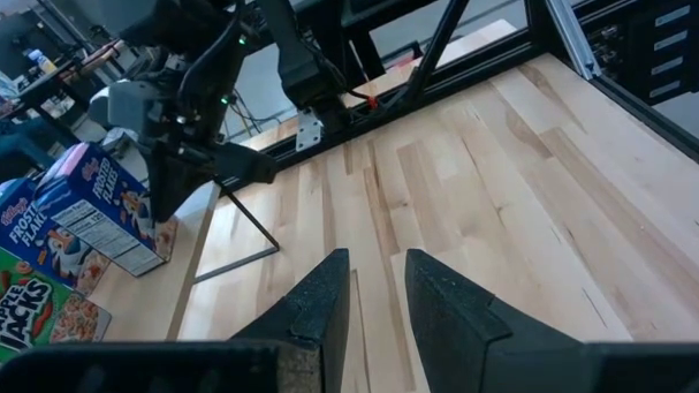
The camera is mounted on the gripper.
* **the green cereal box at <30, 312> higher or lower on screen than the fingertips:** lower
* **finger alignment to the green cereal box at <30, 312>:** 0.260 m to the left / 0.130 m down
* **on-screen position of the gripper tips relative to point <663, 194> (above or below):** below
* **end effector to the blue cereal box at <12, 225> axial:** 0.228 m
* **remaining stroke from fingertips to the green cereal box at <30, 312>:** 0.148 m
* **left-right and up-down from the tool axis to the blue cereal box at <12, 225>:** 0.331 m to the left / 0.089 m down
